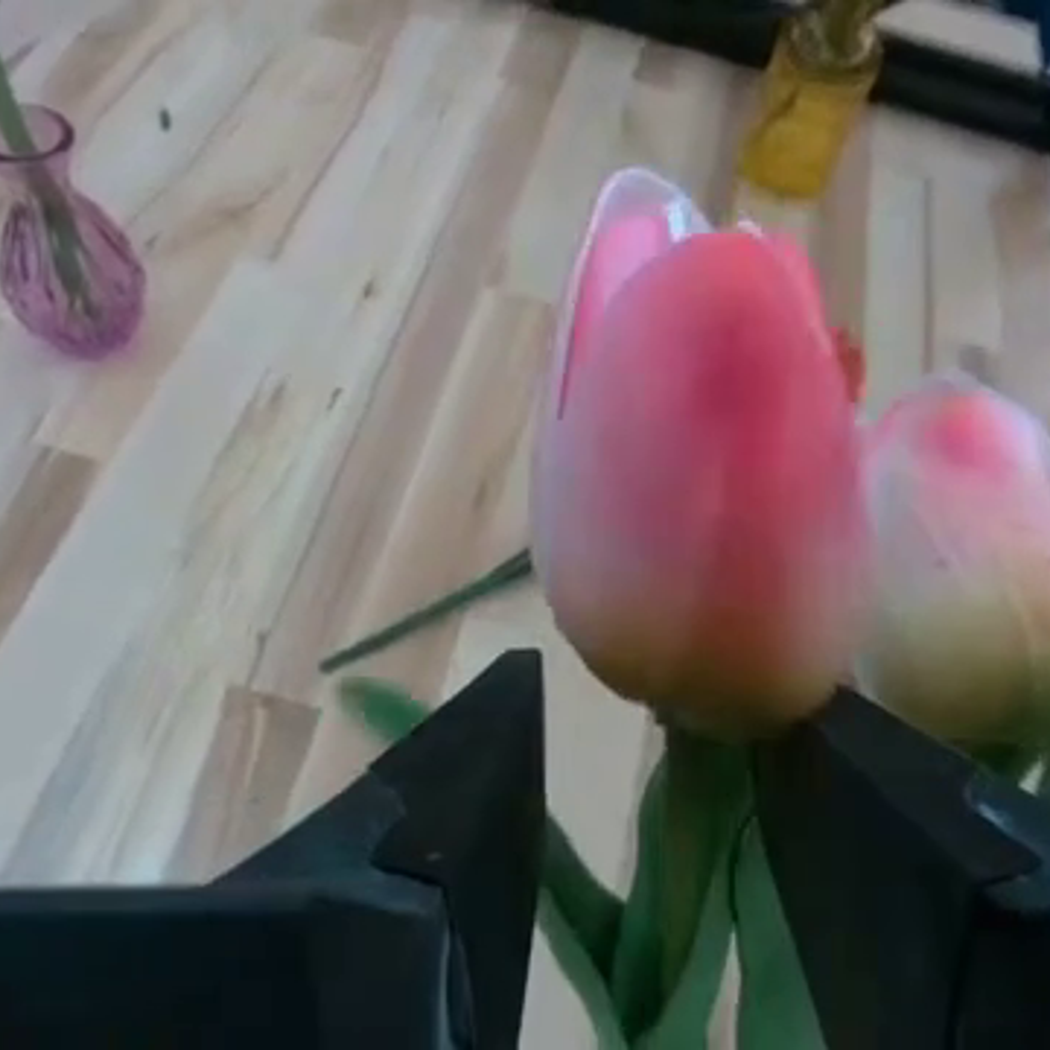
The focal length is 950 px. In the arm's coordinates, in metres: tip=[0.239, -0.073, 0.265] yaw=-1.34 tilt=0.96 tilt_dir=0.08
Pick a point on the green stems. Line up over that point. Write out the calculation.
Green stems: at (683, 858)
Where the gripper would land: (648, 699)
Offset right in the picture ≈ 0.007 m
Offset up in the picture ≈ -0.016 m
Picture right, in the arm's axes = (cos(yaw), sin(yaw)) = (cos(-1.34), sin(-1.34)) = (0.229, -0.973)
Picture up, in the arm's axes = (-sin(yaw), cos(yaw)) = (0.973, 0.229)
Move = offset right × picture right + offset up × picture up = 0.007 × (0.229, -0.973) + (-0.016) × (0.973, 0.229) = (-0.014, -0.010) m
New position = tip + move = (0.239, -0.073) + (-0.014, -0.010) = (0.225, -0.083) m
Length of the move = √((-0.014)² + (-0.010)²) = 0.017 m
Lined up already (within 0.02 m)? 0.017 < 0.02, so yes
